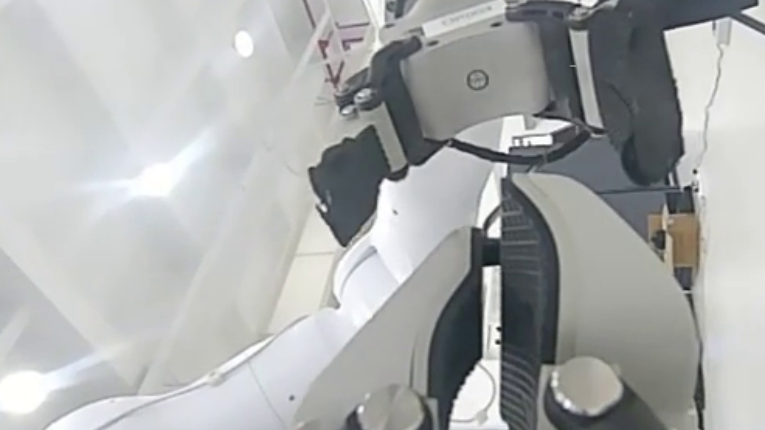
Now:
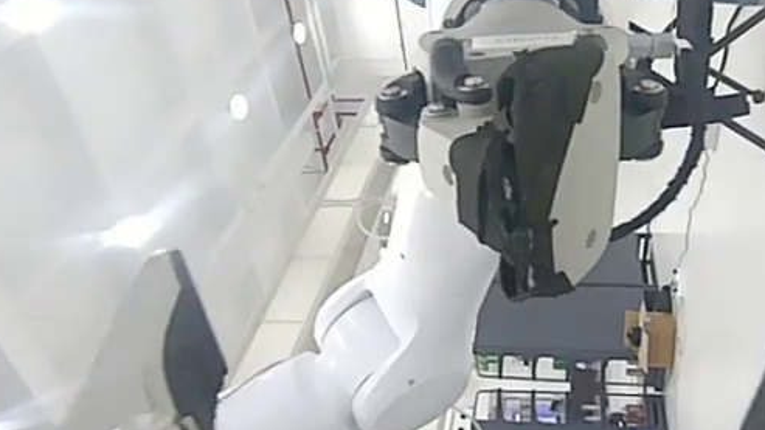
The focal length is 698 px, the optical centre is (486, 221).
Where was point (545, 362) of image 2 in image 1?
hidden
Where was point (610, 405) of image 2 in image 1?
hidden
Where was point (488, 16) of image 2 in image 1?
out of view
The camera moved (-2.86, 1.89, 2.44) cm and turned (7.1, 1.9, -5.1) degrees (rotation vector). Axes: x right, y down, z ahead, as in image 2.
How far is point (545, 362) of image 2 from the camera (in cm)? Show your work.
Match in image 1: hidden, so can't triangulate
Depth by eye ≈ 440.3 cm
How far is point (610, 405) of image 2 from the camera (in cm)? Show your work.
Match in image 1: hidden, so can't triangulate
Depth by eye ≈ 425.4 cm
